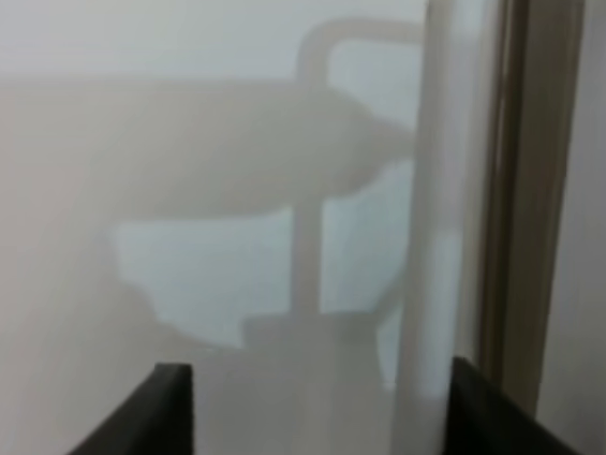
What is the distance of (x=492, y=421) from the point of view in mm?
93

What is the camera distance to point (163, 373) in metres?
0.11

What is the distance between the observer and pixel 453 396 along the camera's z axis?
0.10 meters

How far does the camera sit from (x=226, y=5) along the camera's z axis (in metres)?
0.15

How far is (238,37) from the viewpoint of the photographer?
0.15 meters

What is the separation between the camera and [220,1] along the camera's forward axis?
0.483 ft

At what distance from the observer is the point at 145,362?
0.16 meters

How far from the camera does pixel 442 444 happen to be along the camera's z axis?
11.1 cm
